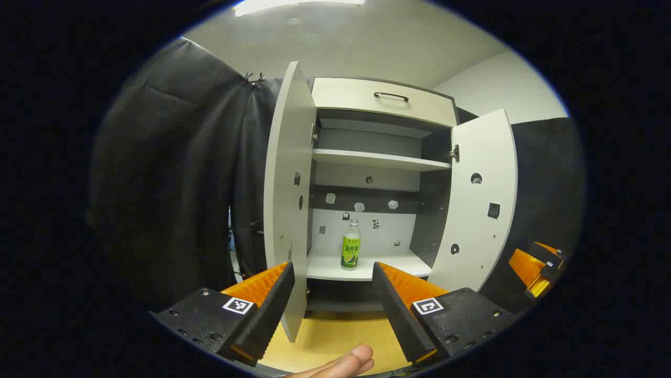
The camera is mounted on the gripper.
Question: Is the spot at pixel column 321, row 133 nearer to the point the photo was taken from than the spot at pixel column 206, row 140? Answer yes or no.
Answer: No

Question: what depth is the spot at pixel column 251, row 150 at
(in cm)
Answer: 76.8 cm

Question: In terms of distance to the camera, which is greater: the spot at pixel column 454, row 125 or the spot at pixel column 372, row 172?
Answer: The spot at pixel column 372, row 172

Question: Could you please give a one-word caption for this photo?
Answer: Cabinet

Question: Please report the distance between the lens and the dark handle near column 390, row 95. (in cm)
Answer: 44.8 cm

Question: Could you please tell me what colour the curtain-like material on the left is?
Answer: Black

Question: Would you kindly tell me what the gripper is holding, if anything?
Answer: Nothing; it's empty

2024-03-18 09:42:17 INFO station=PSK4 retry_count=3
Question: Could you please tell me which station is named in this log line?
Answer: PSK4

